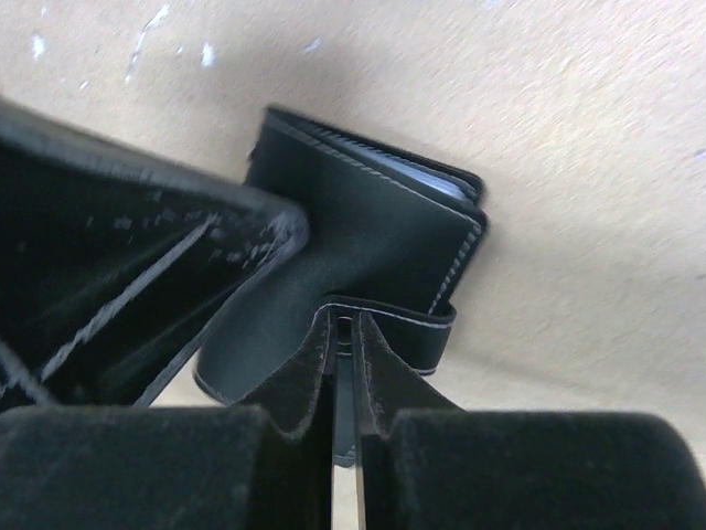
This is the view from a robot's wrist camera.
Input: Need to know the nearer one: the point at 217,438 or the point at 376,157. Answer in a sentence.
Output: Comparing how far the point at 217,438 and the point at 376,157 are from the camera, the nearer is the point at 217,438.
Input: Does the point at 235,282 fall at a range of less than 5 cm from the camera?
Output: No.
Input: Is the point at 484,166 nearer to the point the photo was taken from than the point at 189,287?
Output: No.
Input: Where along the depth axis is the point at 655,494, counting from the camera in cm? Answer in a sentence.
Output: The distance between the lens and the point at 655,494 is 3.0 cm.
